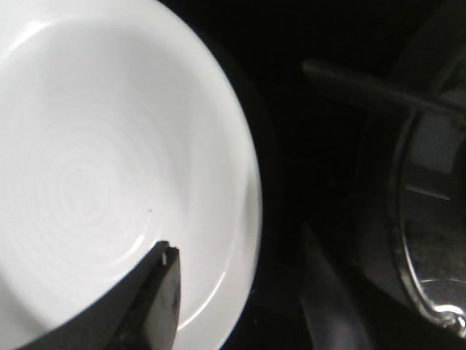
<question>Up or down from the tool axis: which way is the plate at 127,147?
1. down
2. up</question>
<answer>2.</answer>
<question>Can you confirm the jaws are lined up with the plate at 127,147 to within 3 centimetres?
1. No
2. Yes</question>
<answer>1.</answer>
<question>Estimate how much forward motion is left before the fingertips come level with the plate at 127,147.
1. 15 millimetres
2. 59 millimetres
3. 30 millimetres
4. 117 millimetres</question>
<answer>2.</answer>
